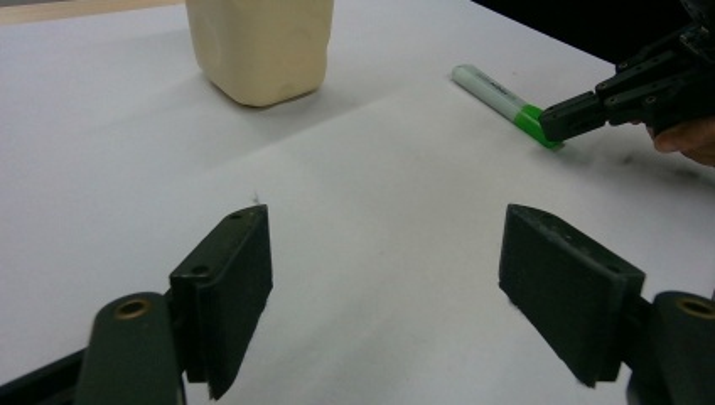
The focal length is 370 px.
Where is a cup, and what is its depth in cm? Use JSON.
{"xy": [262, 44], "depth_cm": 23.5}
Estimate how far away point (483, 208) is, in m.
0.241
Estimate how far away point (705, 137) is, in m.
0.248
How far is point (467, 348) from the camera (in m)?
0.172
